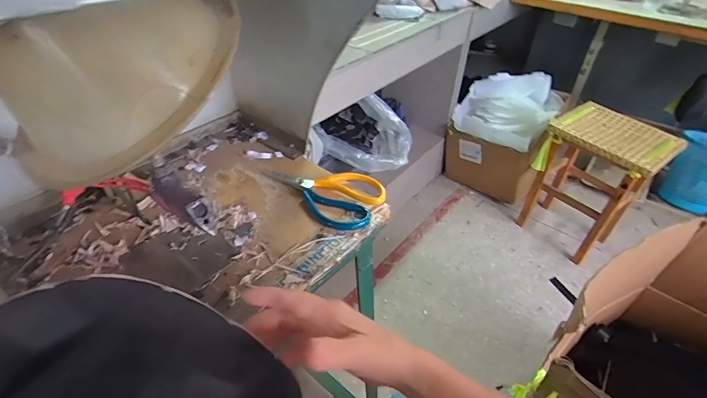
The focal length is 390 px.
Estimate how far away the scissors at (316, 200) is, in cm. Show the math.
Opposite edges: (273, 179), (379, 182)
True span across the line of sight ≈ 15.3 cm
Span in pixels = √((379 − 273)² + (182 − 179)²) = 106 px
Depth = focal length × true span / span in pixels = 390 × 15.3 / 106 = 56.3 cm
